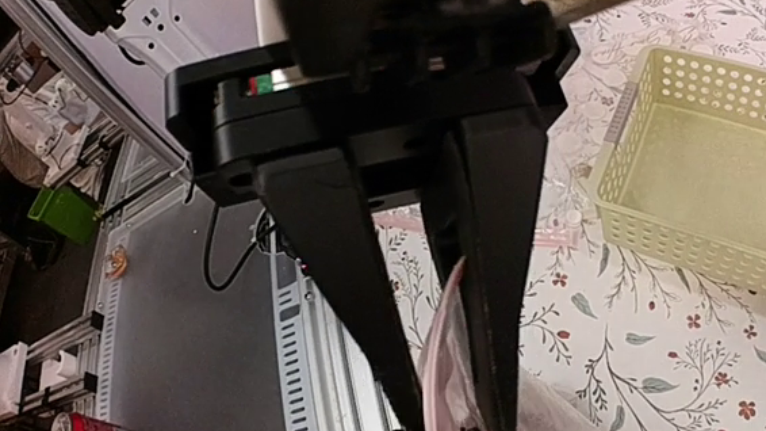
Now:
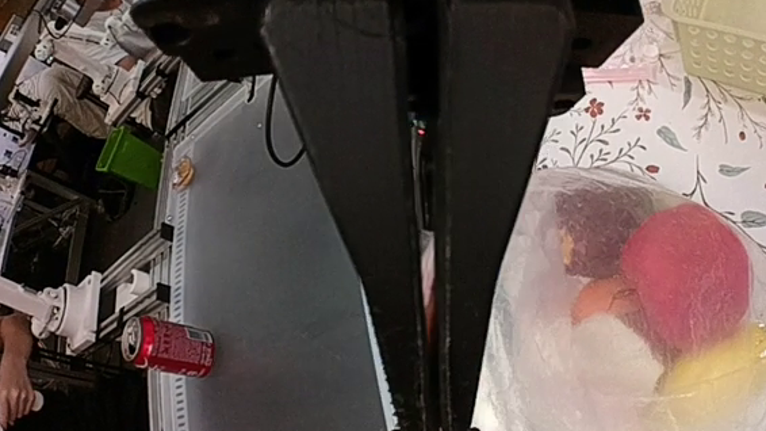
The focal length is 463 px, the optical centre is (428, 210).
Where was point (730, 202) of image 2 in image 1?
[633, 369]
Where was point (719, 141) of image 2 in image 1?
[629, 310]
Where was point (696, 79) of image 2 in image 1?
[614, 247]
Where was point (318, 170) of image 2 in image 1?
moved
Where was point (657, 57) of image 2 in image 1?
[579, 223]
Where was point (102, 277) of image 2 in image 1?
[28, 349]
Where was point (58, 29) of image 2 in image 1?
[10, 90]
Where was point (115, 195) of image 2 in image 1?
[43, 245]
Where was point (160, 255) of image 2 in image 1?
[88, 341]
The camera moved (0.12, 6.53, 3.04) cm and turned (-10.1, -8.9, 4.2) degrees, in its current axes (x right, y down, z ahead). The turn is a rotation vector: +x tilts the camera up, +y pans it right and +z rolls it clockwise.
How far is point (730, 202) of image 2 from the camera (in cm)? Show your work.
Match in image 1: (633, 369)
Lens distortion: too large to triangulate
Depth ≈ 30.6 cm
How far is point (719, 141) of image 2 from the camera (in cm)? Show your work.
Match in image 1: (629, 310)
Lens distortion: too large to triangulate
Depth ≈ 32.6 cm
